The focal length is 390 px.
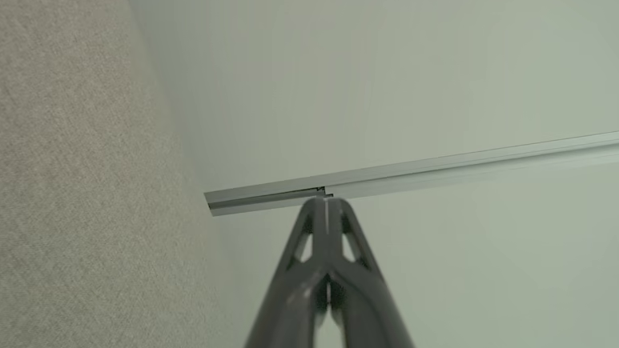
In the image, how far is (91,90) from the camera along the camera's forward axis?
0.270 metres

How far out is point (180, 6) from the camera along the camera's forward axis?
1.968 feet

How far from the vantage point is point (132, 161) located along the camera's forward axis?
1.015 ft

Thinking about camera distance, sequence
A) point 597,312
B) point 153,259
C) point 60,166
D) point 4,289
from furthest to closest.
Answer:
1. point 597,312
2. point 153,259
3. point 60,166
4. point 4,289

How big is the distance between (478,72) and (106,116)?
56.6 cm

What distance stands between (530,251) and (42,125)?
87.8cm

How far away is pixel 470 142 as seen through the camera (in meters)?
0.709

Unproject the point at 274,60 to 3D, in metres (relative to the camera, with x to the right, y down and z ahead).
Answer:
(-0.058, -0.186, 0.644)

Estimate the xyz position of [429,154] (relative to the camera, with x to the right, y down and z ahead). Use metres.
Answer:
(0.225, -0.036, 0.735)

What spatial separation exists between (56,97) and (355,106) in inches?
20.08

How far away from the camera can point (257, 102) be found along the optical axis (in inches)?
27.00

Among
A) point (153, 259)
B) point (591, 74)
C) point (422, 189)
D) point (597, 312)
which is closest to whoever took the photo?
point (153, 259)

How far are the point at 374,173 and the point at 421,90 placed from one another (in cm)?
18.2

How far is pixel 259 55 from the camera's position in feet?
2.100

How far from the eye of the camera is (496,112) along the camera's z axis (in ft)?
2.201

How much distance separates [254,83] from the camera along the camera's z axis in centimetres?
66.7

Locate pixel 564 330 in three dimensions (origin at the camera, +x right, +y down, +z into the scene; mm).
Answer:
(619, 382, 941)

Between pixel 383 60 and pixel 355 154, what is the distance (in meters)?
0.186

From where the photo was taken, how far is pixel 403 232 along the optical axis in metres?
0.825

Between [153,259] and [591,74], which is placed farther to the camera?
[591,74]

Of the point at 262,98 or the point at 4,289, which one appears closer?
the point at 4,289

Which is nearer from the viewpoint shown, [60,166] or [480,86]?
[60,166]

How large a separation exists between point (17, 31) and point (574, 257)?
38.32 inches
